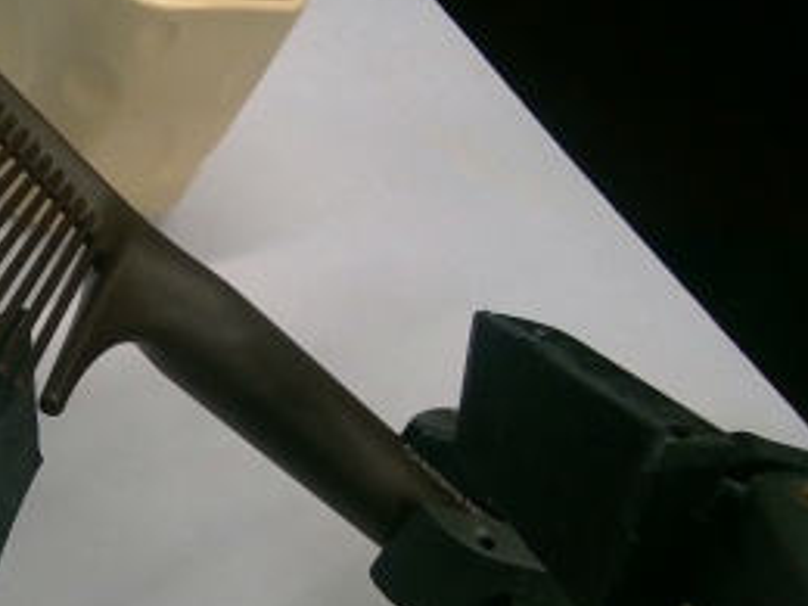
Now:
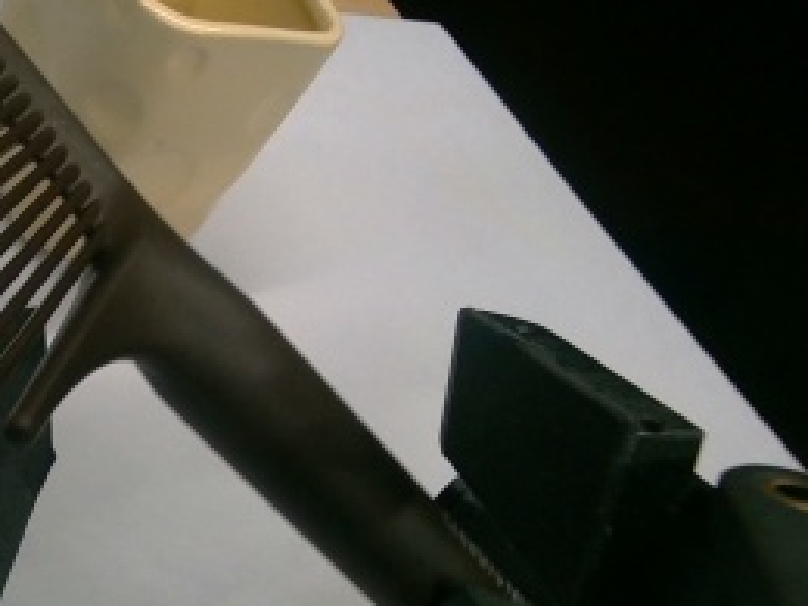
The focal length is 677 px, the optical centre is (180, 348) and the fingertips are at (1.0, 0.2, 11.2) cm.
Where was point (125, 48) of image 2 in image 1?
[98, 25]
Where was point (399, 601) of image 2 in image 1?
[373, 522]
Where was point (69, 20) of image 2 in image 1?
[44, 1]
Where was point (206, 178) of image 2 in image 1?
[185, 148]
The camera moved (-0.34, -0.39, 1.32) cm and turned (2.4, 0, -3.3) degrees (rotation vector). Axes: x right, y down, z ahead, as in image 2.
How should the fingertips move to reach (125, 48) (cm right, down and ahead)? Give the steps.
Match in image 1: (98, 25)
Lens distortion: small
Without the rotation = (98, 25) rotated by (-2.4, 0, 3.3) degrees = (117, 55)
Parallax in x = 117 − 125 = -8 px, too small to triangulate
Estimated depth ≈ 17.6 cm
Right of the camera = (x − centre x) × depth ÷ focal length = (125 − 180) × 17.6 ÷ 677 = -1.4 cm
Down from the camera = (y − centre y) × depth ÷ focal length = (48 − 348) × 17.6 ÷ 677 = -7.8 cm
Offset = (right, down, depth) − fingertips = (-1.4, -7.8, 17.6) − (1.0, 0.2, 11.2) = (-2.4, -8.0, 6.4) cm
Would the fingertips close on that exact spot? no
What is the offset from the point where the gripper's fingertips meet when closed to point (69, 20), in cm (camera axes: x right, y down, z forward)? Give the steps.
Match in image 1: (44, 1)
Lens distortion: small
Without the rotation = (44, 1) rotated by (-2.4, 0, 3.3) degrees = (66, 29)
Parallax in y = 29 − 20 = 9 px, too small to triangulate
Estimated depth ≈ 18.8 cm
Right of the camera = (x − centre x) × depth ÷ focal length = (69 − 180) × 18.8 ÷ 677 = -3.1 cm
Down from the camera = (y − centre y) × depth ÷ focal length = (20 − 348) × 18.8 ÷ 677 = -9.1 cm
Offset = (right, down, depth) − fingertips = (-3.1, -9.1, 18.8) − (1.0, 0.2, 11.2) = (-4.1, -9.3, 7.6) cm
Would the fingertips close on that exact spot? no
